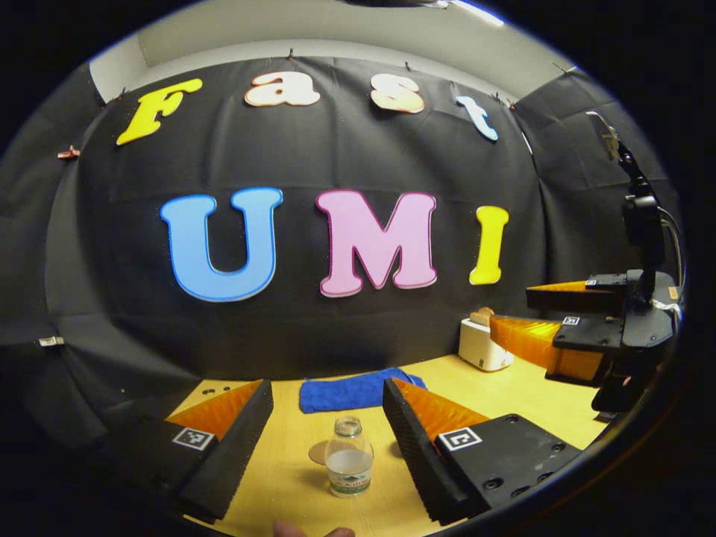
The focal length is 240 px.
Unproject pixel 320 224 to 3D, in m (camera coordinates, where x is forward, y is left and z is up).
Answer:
(0.563, 0.088, 0.120)

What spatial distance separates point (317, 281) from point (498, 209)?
0.670 m

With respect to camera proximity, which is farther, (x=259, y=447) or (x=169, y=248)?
(x=169, y=248)

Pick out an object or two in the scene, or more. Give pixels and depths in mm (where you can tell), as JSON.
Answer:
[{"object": "wooden table", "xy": [516, 387]}, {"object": "white toaster", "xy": [483, 345], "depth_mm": 644}, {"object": "round coaster", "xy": [318, 451], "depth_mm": 338}, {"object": "blue cloth", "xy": [359, 389], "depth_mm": 588}, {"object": "water bottle", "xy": [348, 458]}]

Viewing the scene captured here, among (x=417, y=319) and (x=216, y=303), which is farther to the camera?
(x=417, y=319)

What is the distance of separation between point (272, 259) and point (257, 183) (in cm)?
21.7

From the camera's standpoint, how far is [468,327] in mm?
719

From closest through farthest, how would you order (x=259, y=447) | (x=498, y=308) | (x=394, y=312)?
(x=259, y=447) < (x=394, y=312) < (x=498, y=308)

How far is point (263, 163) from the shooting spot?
0.509 metres

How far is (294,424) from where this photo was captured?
0.435m

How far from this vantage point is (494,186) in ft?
2.333

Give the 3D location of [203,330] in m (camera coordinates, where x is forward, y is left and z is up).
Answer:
(0.512, 0.392, -0.181)

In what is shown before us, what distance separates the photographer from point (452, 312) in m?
0.715

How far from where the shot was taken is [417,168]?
2.059ft

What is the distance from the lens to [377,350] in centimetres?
65.6

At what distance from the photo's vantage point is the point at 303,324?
58.1 cm

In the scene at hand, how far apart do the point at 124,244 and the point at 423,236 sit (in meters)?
0.831

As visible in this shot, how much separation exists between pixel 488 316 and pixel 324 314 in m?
0.512
